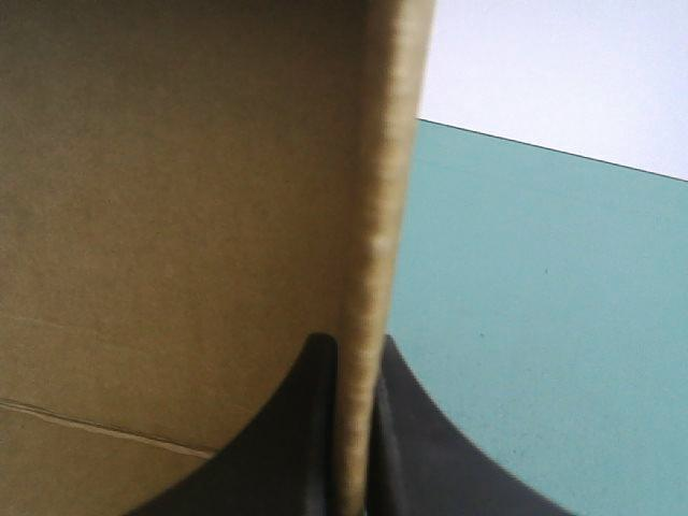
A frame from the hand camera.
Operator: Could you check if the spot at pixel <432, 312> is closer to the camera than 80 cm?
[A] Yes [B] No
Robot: [A]
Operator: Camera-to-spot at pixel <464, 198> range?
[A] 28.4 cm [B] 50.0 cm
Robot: [B]
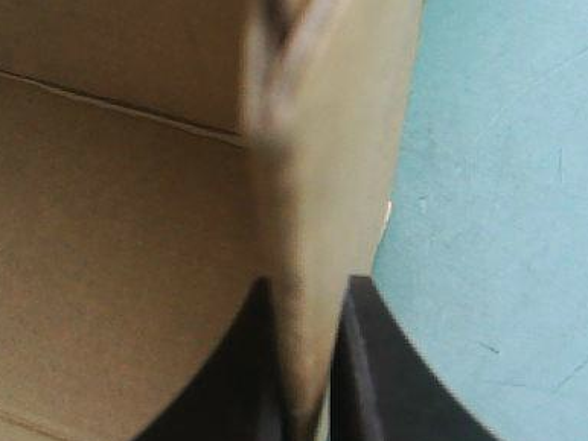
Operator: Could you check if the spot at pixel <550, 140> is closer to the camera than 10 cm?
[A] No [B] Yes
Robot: [A]
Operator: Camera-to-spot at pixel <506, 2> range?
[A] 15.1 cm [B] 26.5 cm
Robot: [B]
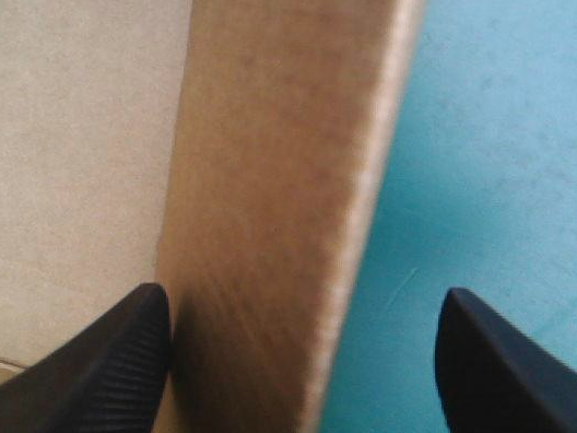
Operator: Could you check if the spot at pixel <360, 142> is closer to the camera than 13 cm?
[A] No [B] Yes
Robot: [B]
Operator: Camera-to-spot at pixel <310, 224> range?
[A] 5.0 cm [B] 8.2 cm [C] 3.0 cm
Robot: [B]
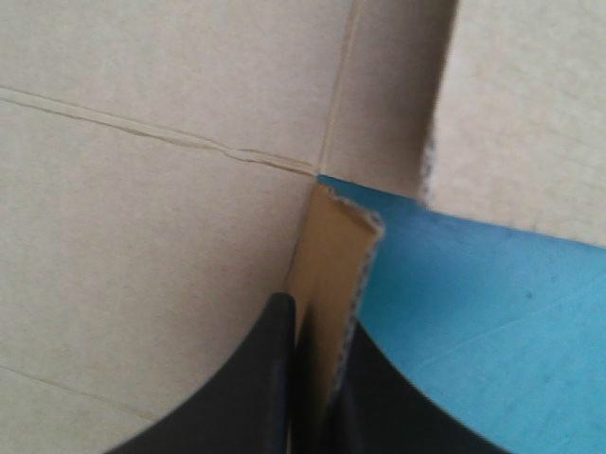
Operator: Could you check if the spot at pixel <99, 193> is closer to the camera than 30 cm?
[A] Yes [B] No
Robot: [A]
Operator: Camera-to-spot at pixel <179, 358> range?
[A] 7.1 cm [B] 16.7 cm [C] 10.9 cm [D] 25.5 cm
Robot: [B]
